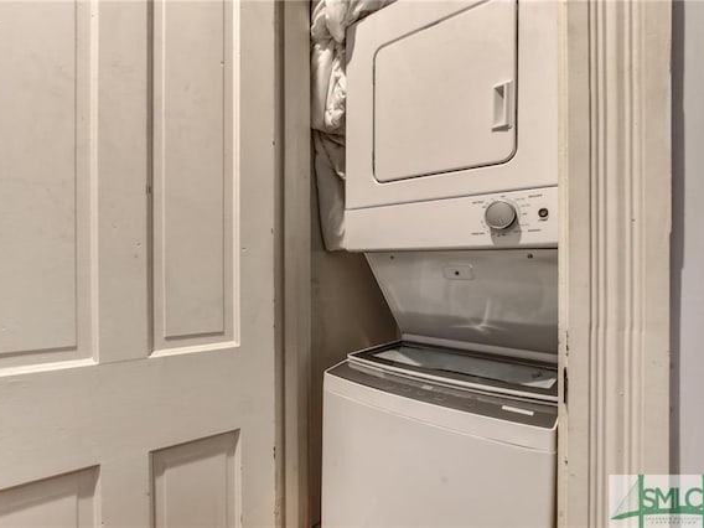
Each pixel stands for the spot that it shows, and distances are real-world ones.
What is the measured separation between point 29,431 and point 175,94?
0.81m

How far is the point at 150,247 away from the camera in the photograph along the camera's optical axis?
0.95 meters

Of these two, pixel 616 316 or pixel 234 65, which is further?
pixel 234 65

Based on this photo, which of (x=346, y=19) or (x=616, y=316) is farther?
(x=346, y=19)

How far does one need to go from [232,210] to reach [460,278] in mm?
650

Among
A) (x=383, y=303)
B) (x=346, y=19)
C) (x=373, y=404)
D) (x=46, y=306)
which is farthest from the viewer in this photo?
(x=383, y=303)

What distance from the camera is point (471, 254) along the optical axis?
1.03m

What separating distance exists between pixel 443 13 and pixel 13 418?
130 cm

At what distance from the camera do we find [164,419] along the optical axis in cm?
97

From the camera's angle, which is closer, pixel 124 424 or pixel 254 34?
pixel 124 424

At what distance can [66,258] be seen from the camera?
33.1 inches

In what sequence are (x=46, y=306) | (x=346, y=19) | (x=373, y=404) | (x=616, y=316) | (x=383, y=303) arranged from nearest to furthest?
(x=616, y=316)
(x=46, y=306)
(x=373, y=404)
(x=346, y=19)
(x=383, y=303)

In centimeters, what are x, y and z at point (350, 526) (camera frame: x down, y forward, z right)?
(68, 104, -1)

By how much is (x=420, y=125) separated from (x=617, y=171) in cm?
65

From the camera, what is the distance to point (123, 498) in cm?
90

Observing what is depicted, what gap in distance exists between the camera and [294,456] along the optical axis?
1.24 metres

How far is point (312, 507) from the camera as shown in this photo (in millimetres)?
1311

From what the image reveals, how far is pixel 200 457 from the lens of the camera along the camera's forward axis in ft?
3.42

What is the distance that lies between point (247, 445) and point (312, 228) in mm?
696

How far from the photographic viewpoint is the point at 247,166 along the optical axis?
1113 millimetres

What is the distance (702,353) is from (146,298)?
3.26 ft

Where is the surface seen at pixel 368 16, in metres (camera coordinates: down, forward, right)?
(-0.71, 1.15, 0.05)

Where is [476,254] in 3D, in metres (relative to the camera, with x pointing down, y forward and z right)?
(-0.02, 1.03, 0.31)
